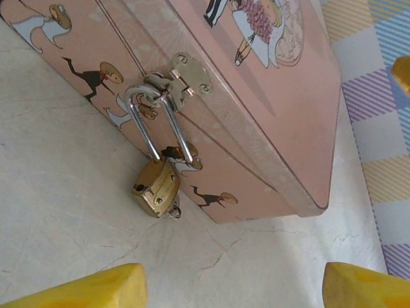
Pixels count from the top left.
Is the padlock located at <157, 188> still farther away than 4 centimeters along the line the tool tip is pointing? Return a boolean.
true
Is the hasp located at <184, 78> still farther away than 3.8 centimeters along the line the tool tip is pointing? Return a boolean.
true
How much should the hand move up or down, in its own frame, to line up with the hasp located at <184, 78>?
Should be 4.5 centimeters up.
How far across, left or right, is the hasp located at <184, 78> from the jaws?
From here, 2.2 centimeters to the left.
In order to align with the padlock located at <157, 188>, should the arm translate left or right?
For the padlock located at <157, 188>, it's left.
